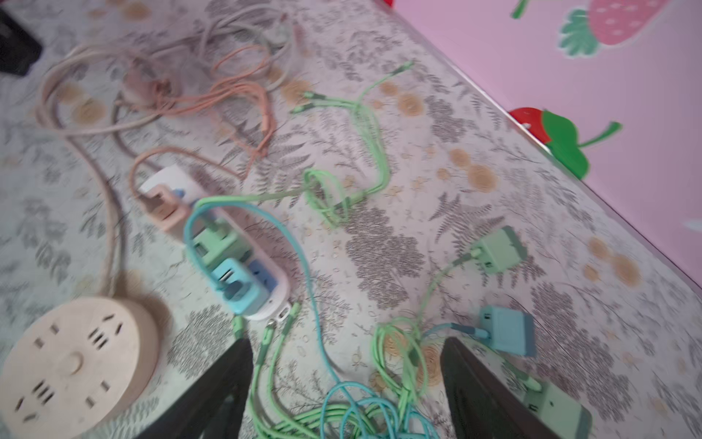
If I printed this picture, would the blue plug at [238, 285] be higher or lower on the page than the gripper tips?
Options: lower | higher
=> higher
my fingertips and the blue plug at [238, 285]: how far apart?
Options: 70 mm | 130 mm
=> 130 mm
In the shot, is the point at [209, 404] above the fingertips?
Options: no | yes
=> no
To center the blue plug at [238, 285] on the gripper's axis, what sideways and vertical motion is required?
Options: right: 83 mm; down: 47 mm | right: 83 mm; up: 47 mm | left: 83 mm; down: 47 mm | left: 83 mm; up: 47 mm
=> left: 83 mm; down: 47 mm
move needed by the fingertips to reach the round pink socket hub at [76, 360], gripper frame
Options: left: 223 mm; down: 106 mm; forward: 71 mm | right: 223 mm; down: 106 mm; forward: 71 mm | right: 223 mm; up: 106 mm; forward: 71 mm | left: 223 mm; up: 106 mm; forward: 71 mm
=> left: 223 mm; down: 106 mm; forward: 71 mm
